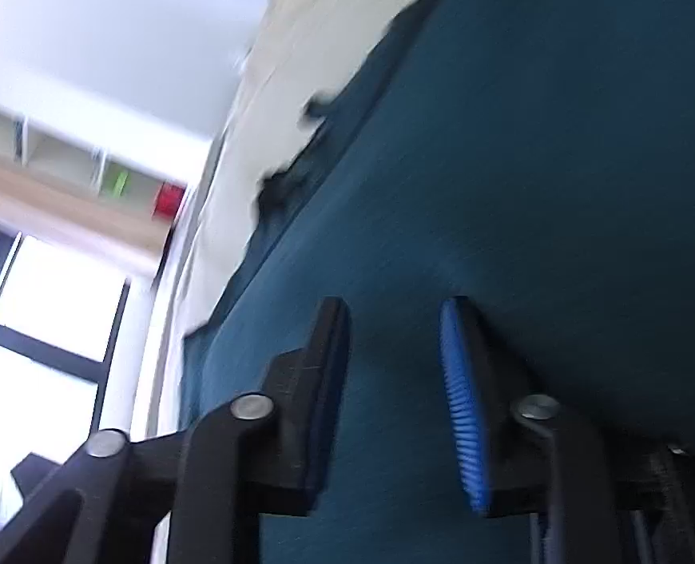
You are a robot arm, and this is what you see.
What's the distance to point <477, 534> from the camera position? Its depth is about 112mm.
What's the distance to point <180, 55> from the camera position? Its depth is about 1902mm.
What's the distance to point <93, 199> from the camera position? Its depth is about 2344mm.
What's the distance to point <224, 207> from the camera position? Its depth is about 645mm.
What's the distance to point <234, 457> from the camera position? Its depth is about 73mm.
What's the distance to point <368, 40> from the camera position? Its depth is about 311mm.
